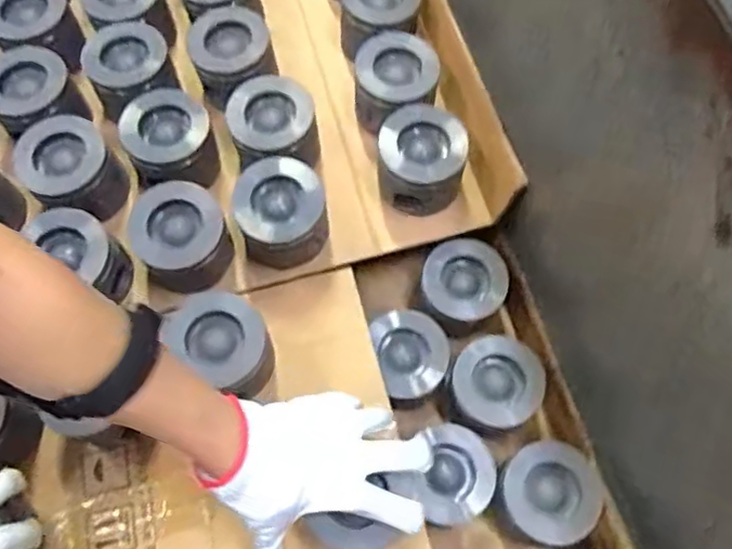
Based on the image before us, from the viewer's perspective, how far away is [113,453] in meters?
0.630

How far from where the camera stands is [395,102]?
0.679m

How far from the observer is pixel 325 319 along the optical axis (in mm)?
679

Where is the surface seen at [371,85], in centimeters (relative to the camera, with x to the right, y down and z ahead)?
(0.6, -20.0, 68.7)

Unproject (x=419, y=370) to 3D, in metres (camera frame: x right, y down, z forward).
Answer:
(0.053, 0.096, 0.663)

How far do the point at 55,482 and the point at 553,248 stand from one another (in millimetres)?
547

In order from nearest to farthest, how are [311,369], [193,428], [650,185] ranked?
[193,428] < [650,185] < [311,369]

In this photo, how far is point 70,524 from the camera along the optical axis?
605mm

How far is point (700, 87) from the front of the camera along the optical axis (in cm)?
36.3

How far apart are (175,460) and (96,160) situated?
0.309 meters

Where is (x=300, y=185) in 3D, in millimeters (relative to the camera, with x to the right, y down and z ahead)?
(-64, -87, 644)

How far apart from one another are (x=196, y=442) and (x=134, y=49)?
0.481 metres

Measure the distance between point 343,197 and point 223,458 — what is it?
361 mm

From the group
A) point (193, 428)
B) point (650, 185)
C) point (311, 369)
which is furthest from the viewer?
point (311, 369)

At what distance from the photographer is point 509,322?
0.727m

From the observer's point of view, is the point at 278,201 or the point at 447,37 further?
the point at 447,37

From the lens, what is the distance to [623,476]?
0.699 metres

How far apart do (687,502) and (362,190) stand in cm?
45.6

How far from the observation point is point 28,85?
0.707 m

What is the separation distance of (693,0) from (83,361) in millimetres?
388

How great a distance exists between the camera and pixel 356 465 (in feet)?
1.710

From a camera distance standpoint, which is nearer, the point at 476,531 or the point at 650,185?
the point at 650,185
